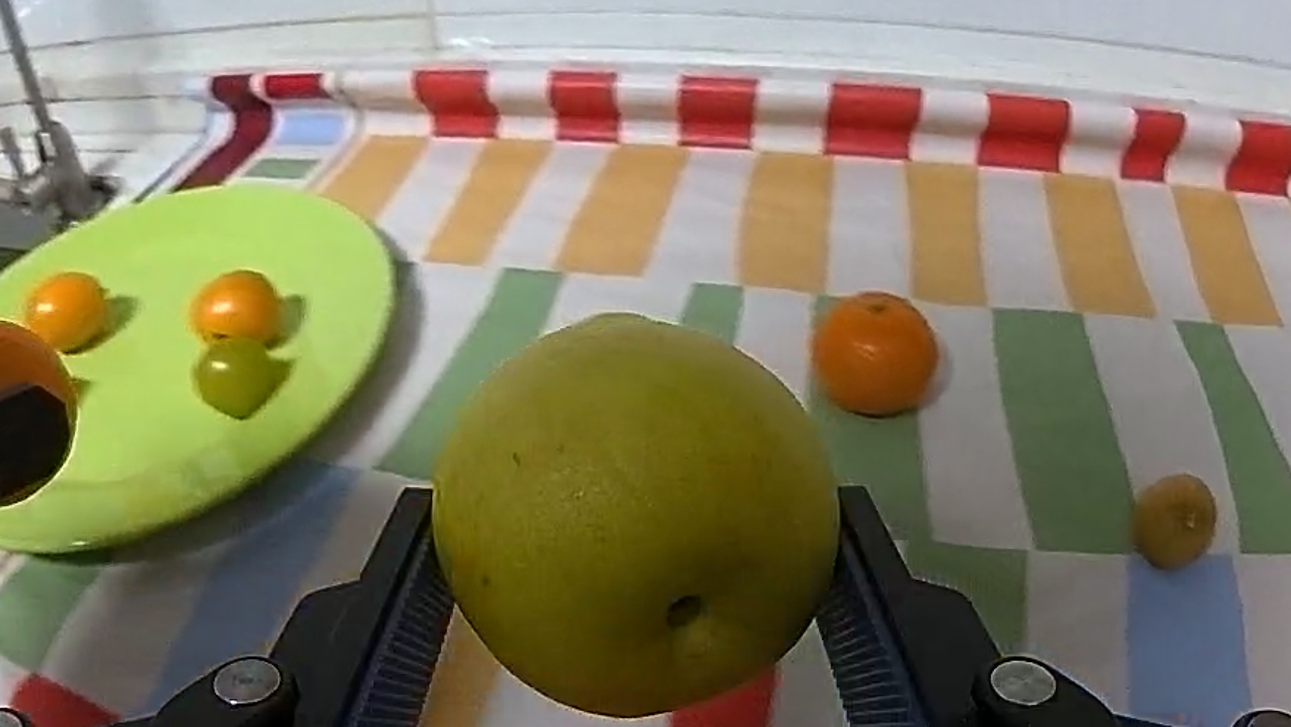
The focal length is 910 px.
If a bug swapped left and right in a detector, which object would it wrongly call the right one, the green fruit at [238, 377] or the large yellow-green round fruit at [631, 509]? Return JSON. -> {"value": "the green fruit"}
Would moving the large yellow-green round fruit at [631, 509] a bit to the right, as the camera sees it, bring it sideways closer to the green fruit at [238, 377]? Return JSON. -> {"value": "no"}
